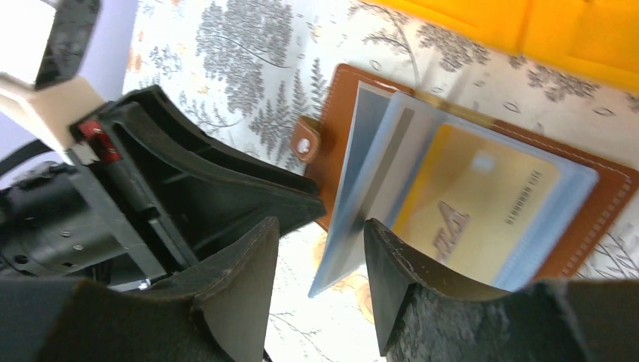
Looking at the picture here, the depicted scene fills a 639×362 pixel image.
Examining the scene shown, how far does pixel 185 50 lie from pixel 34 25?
0.254 meters

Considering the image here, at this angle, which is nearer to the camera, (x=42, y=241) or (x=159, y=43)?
(x=42, y=241)

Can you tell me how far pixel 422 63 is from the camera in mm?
176

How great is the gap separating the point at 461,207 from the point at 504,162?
0.029 meters

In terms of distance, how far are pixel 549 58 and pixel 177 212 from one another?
0.567 ft

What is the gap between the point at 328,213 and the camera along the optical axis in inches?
8.67

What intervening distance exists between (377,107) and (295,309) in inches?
6.85

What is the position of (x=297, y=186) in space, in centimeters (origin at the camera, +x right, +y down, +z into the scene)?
(-1.7, 0.1, 21.3)

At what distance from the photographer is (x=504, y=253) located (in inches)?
5.94

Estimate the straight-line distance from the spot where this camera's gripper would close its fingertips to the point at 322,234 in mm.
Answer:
80

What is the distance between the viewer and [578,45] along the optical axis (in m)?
0.101

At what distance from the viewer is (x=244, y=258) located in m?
0.093

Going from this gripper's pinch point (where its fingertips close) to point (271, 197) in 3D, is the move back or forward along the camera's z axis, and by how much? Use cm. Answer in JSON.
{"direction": "forward", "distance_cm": 3.6}

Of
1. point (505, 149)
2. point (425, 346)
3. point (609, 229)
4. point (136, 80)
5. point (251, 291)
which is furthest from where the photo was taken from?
point (136, 80)

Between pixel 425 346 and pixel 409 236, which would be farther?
pixel 409 236

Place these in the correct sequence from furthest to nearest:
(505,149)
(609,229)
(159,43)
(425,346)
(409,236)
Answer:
(159,43)
(409,236)
(505,149)
(609,229)
(425,346)

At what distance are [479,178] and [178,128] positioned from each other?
166 millimetres

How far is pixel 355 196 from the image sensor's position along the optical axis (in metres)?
0.141

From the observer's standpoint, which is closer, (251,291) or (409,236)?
(251,291)

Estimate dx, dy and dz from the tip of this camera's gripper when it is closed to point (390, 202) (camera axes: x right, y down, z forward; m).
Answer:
(0.036, -0.009, 0.021)

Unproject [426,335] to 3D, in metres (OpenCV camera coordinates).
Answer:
(0.019, 0.028, 0.061)

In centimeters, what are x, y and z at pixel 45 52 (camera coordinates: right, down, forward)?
(-11.2, -5.3, 13.0)

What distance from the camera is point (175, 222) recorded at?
0.163 metres

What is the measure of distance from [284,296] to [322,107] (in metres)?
0.146

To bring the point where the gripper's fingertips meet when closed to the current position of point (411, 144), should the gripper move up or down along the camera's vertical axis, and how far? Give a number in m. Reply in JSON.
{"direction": "up", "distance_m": 0.037}

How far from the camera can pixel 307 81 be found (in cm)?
23.5

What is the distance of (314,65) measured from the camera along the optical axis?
22.9cm
